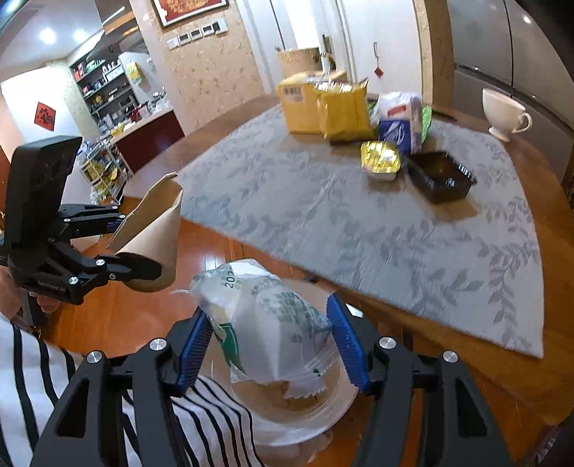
[INFO] less depth (the spot at <298, 141> vs the spot at <140, 171>): The spot at <298, 141>
[INFO] the spot at <310, 154> vs the spot at <209, 52> farther: The spot at <209, 52>
[INFO] direct distance the spot at <273, 341>–the spot at <140, 171>: 45.3 cm
[INFO] sensor-to-spot at <296, 224> distance: 18.5 cm
[INFO] nearer of the spot at <109, 156> and the spot at <273, 341>: The spot at <273, 341>
